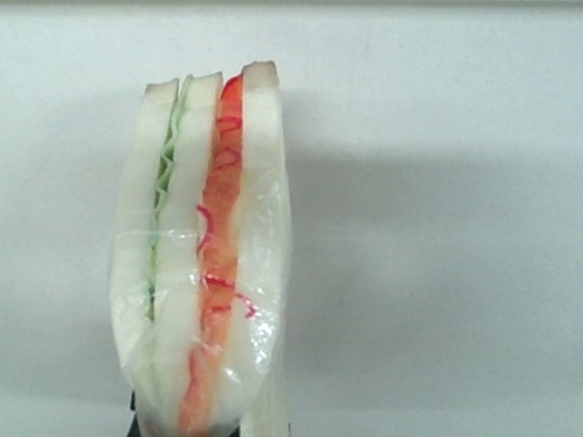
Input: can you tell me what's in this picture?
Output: a plastic-wrapped sandwich with white bread and green and orange-red layers, seen against a plain whitish-grey surface.
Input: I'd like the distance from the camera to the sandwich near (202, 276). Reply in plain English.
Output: It's about 14.1 cm away.
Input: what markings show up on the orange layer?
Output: thin red squiggly lines
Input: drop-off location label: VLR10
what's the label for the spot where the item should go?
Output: it should go to VLR10.
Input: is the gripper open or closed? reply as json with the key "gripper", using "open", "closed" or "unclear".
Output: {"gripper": "unclear"}
